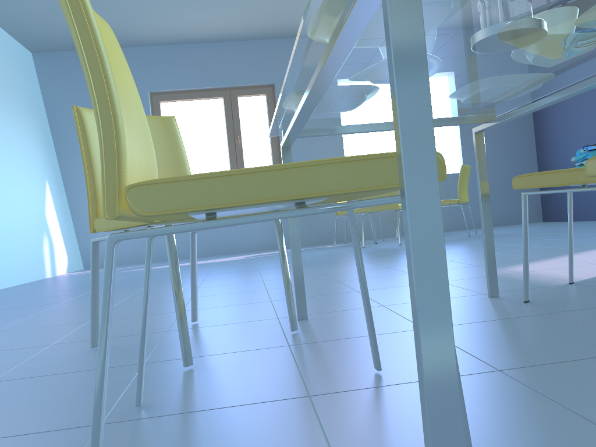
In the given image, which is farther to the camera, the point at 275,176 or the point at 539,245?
the point at 539,245

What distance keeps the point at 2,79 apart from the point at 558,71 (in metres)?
5.10

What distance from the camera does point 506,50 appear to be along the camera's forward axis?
936 mm

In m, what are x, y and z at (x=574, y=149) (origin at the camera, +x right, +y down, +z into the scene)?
(3.09, -0.83, 5.78)

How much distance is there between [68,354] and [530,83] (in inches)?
54.8

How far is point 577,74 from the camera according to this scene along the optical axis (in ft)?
3.84

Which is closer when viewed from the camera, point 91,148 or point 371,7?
point 371,7

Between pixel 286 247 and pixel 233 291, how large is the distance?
3.66 m

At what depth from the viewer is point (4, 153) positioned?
450cm

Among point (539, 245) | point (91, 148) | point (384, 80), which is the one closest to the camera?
point (384, 80)

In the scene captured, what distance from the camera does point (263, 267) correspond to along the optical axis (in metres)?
3.73

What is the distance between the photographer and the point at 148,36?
18.7 ft

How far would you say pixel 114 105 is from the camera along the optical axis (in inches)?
23.6

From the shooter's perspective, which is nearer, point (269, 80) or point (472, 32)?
point (472, 32)

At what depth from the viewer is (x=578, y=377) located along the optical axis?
87cm

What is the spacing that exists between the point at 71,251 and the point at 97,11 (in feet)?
8.20

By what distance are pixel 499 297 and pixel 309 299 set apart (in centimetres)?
70

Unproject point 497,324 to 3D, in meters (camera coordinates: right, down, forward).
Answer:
(0.50, 0.25, 1.30)

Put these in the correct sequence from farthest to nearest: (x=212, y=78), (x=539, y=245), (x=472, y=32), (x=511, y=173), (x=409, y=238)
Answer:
(x=511, y=173), (x=212, y=78), (x=539, y=245), (x=472, y=32), (x=409, y=238)

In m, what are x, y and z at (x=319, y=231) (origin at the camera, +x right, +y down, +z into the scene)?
(0.26, 0.09, 6.20)

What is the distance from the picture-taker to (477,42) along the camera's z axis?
869 millimetres

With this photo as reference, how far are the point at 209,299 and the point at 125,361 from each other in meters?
1.01

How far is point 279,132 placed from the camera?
1558 millimetres
